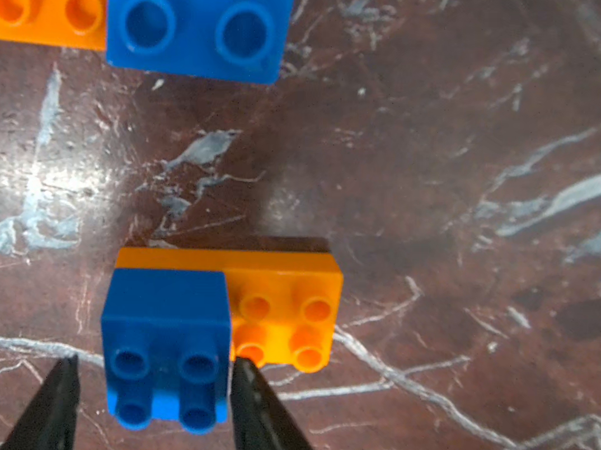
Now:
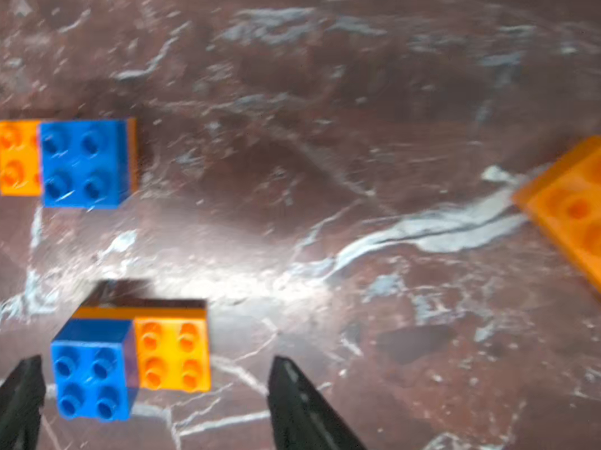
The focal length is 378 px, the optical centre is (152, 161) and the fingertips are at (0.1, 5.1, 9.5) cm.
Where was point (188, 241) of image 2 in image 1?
[322, 156]
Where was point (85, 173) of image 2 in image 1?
out of view
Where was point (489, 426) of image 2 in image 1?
out of view
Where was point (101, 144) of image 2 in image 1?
out of view
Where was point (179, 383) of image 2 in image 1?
[290, 359]
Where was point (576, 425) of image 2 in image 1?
out of view
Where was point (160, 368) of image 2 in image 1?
[265, 340]
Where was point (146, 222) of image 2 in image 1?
[255, 118]
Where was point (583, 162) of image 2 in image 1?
out of view
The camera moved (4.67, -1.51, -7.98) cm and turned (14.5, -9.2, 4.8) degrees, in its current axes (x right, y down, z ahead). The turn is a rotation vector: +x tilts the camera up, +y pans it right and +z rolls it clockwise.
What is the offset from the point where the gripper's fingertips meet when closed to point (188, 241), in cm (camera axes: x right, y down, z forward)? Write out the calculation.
Match in image 1: (322, 156)
Lens distortion: small
Without the rotation = (322, 156) rotated by (-14.5, 9.2, -4.8) degrees = (410, 239)
Parallax in x = 410 - 188 = 222 px
Pixels from centre = 410 - 152 = 258 px
Depth = (focal length * move right - pixels from centre * move ahead) / parallax = (378 * 4.67 - 258 * (-7.98)) / 222 = (1765.26 - (-2058.84)) / 222 = 3824.1 / 222 = 17.2 cm
Right of the camera: about 1.6 cm
Down from the camera: about 3.4 cm
From the fingertips = (right, down, depth) - fingertips = (1.6, 3.4, 17.2) - (0.1, 5.1, 9.5) = (1.5, -1.7, 7.7) cm
Between the fingers? no
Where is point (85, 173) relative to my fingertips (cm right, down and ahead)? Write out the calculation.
Match in image 1: out of view, so can't triangulate
Depth: about 14.6 cm
Right of the camera = (x - centre x) * depth / focal length = (85 - 152) * 14.6 / 378 = -2.6 cm
Down from the camera = (y - centre y) * depth / focal length = (173 - 161) * 14.6 / 378 = 0.5 cm
From the fingertips = (right, down, depth) - fingertips = (-2.6, 0.5, 14.6) - (0.1, 5.1, 9.5) = (-2.7, -4.6, 5.1) cm
Between the fingers? no
